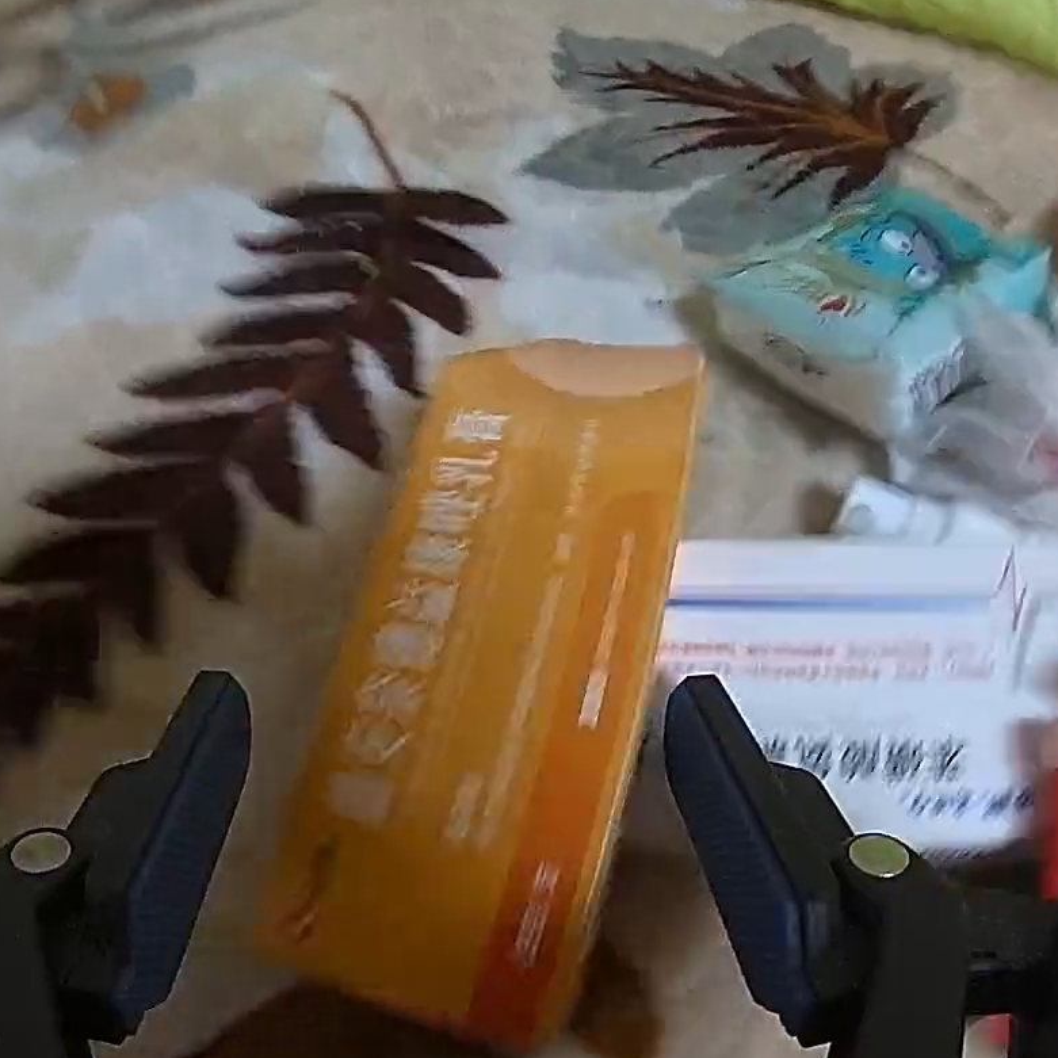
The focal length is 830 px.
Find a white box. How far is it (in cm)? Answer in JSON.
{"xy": [863, 661], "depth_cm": 11.5}
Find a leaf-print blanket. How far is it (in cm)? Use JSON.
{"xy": [38, 295], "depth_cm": 18.6}
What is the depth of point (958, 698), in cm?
10.7
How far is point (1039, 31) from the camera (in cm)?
23.9
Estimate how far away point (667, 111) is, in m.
0.235
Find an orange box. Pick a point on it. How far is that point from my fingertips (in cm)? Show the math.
Where the fingertips would meet: pixel (463, 702), depth: about 12.9 cm
Orange box: pixel (510, 676), depth: about 11.0 cm
Ahead = object depth - fingertip depth = 11.0 - 12.9 = -1.9 cm
Right of the fingertips: about 0.6 cm
Down from the fingertips: about -0.9 cm
Total distance = sqrt(ahead^2 + right^2 + down^2) = sqrt((-1.9)^2 + 0.6^2 + (-0.9)^2) = 2.2 cm
